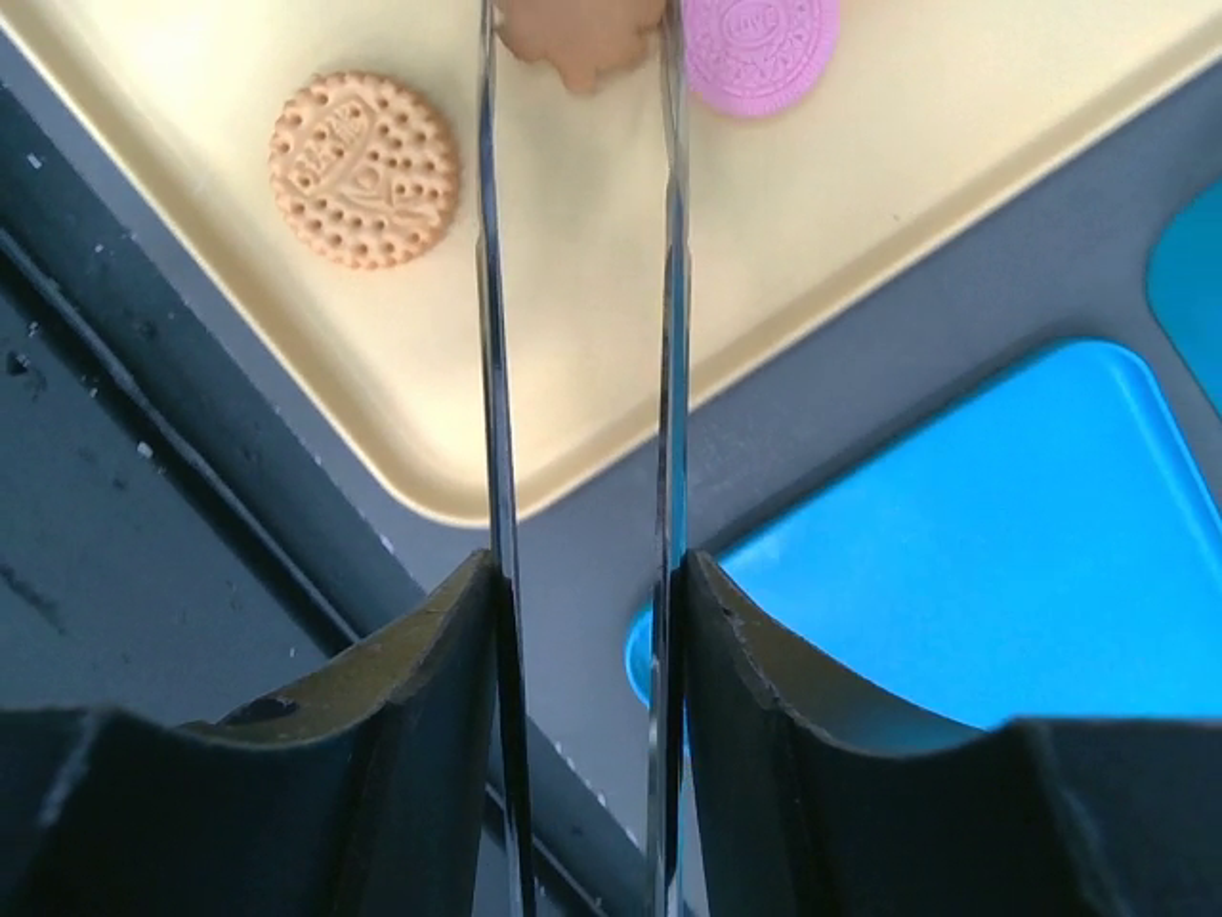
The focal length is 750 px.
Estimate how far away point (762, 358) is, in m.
0.213
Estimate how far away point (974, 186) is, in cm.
20.8
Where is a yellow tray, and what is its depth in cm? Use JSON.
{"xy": [948, 104], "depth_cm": 20.3}
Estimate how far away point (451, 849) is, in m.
0.090
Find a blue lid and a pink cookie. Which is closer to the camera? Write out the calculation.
Blue lid: at (1016, 562), depth ≈ 24.8 cm
Pink cookie: at (757, 52), depth ≈ 19.2 cm
Depths: 19.2 < 24.8
Closer: pink cookie
